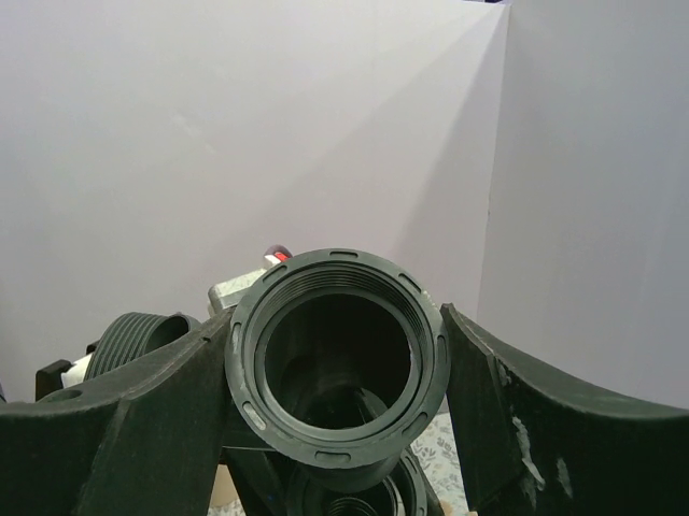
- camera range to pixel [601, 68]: 28 inches
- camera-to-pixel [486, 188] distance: 39 inches
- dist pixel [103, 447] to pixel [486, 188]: 40 inches
